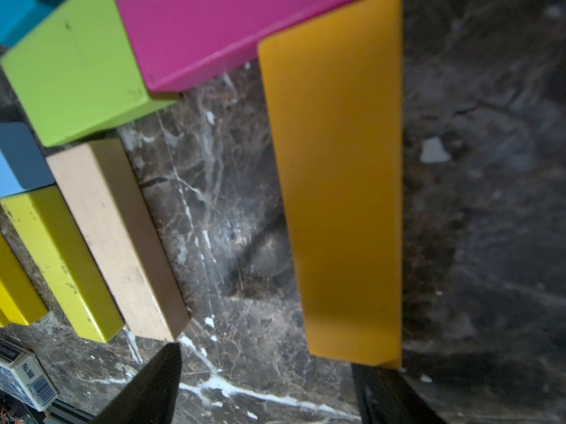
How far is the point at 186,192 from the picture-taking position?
9.4 cm

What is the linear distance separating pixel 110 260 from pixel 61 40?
0.08m

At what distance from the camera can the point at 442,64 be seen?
0.06 m

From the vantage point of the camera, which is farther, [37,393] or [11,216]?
[37,393]

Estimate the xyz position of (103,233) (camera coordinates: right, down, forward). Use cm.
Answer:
(-7.8, 0.9, 9.7)

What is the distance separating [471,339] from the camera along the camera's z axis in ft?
0.27

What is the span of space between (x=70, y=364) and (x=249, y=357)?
207 millimetres

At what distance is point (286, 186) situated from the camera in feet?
0.20

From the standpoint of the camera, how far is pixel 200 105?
0.261 ft

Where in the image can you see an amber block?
[338,202]

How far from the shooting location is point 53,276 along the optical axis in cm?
12.4

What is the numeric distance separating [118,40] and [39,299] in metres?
0.21

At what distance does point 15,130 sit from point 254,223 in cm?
12.2

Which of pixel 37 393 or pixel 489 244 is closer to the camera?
pixel 489 244

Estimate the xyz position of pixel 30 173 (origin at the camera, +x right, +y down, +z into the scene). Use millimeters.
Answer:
(-123, -18, 106)

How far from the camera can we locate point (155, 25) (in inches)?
2.40

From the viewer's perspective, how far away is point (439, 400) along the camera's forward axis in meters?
0.10

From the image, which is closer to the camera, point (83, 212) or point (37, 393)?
point (83, 212)
